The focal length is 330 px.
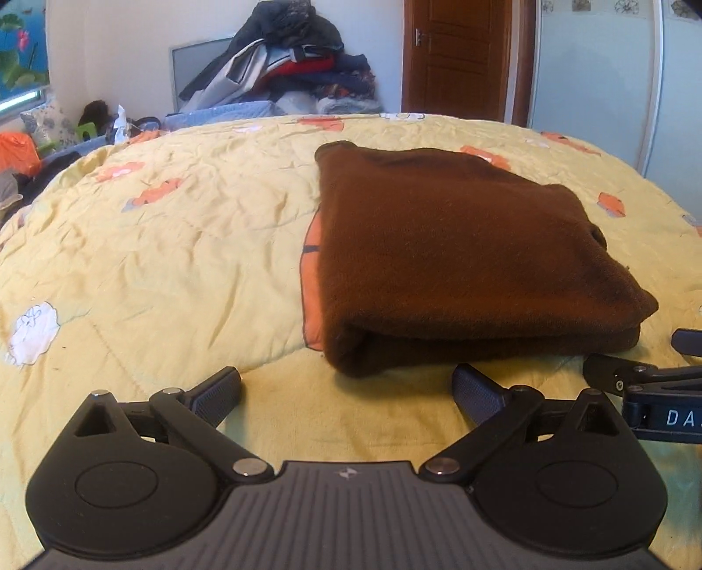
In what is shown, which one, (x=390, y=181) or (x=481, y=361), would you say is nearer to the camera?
(x=481, y=361)

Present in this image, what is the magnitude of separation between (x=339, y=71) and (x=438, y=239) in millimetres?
2113

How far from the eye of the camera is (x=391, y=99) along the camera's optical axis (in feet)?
7.253

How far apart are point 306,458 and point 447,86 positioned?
2.758m

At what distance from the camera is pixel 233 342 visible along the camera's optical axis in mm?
166

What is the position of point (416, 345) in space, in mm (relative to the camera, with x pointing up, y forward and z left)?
(-24, 144, -30)

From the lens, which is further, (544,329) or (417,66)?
(417,66)

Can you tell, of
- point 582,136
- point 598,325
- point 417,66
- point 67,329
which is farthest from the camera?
point 417,66

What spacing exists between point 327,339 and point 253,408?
4.6 cm

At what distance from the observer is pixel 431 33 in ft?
6.112

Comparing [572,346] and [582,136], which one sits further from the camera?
[582,136]

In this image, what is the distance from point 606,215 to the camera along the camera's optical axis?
295mm

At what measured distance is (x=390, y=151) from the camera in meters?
0.308

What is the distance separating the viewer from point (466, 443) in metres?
0.067

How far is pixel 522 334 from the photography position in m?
0.137

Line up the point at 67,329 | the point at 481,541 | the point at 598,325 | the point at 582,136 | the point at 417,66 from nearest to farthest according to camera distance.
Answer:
the point at 481,541
the point at 598,325
the point at 67,329
the point at 582,136
the point at 417,66

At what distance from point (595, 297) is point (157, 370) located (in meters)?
0.236

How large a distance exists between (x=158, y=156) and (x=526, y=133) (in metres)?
0.771

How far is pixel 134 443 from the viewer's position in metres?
0.058

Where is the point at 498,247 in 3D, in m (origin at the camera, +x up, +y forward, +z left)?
(0.024, 0.163, -0.080)

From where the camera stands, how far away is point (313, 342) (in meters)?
0.166

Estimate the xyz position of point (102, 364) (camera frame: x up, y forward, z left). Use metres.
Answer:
(-0.041, 0.144, 0.139)

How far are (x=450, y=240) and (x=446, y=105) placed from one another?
2.642 m
